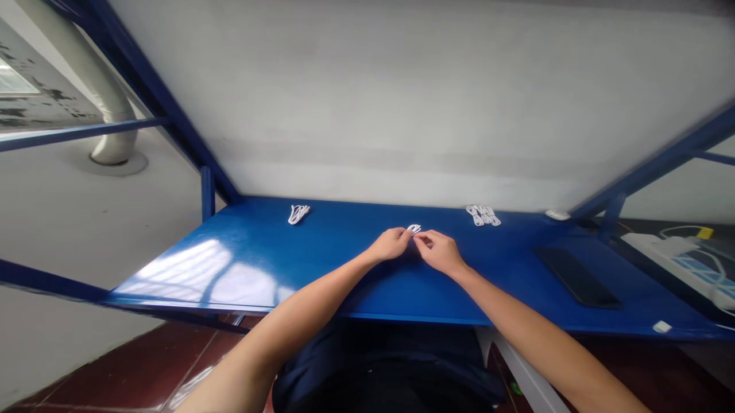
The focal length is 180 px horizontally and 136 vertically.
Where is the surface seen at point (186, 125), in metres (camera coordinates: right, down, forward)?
(-0.439, -0.253, 0.434)

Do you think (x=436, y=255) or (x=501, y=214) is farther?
(x=501, y=214)

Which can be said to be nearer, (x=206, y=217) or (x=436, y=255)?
(x=436, y=255)

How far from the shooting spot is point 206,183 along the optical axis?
0.535m

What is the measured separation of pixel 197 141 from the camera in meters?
0.468

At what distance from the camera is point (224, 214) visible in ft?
1.839

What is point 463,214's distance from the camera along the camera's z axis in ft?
1.945

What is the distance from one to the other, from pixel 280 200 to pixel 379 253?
439mm

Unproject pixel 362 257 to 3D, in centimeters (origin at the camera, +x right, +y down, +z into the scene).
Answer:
(-2.1, 12.7, 34.7)

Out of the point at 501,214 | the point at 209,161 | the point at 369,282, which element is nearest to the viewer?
the point at 369,282

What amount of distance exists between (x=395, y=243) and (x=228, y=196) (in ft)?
1.927

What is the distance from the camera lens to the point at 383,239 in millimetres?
380

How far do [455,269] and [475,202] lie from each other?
36.0 centimetres

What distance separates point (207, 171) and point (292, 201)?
0.810 feet

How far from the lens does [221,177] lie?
55.5 cm

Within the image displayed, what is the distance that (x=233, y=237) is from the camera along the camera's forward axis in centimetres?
47.4

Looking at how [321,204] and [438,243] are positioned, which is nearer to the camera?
[438,243]

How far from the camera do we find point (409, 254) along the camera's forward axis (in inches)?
15.11

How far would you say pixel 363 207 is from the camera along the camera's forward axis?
0.601 metres

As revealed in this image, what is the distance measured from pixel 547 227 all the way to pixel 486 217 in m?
0.202

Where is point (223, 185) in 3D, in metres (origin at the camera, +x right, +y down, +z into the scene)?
(-0.466, -0.085, 0.572)

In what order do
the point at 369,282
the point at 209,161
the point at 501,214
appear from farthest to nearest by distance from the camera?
the point at 501,214 > the point at 209,161 > the point at 369,282

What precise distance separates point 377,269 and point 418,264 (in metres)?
0.086
